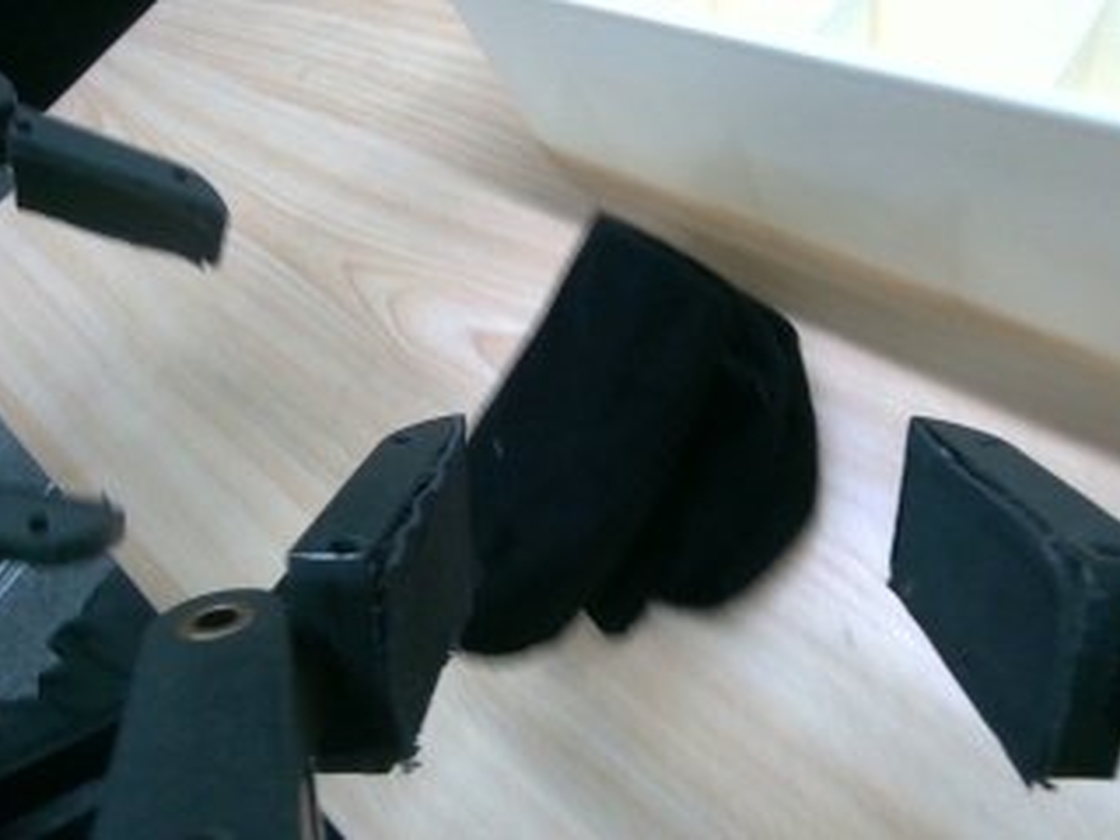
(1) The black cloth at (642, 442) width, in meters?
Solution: 0.085 m
